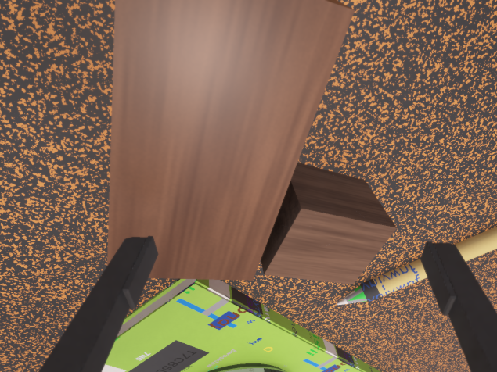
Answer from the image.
Q1. Relative to the gripper, is the block at (325, 228) on the left?
A1. no

Q2. What direction, left or right, puts the gripper in line with the pen?
A2. right

Q3. From the wrist camera view, how far is the block at (213, 123) from the fingertips, in mm? No need to be exact. Digits only.
A3. 36

Q4. Is the point at (60, 177) left or right of the gripper, and by how much, in mm? No need to be exact.
A4. left by 78

Q5. how far do the fingers have to go forward to get to the block at (325, 228)
Measure in mm. No need to be exact. Digits only.
A5. 25

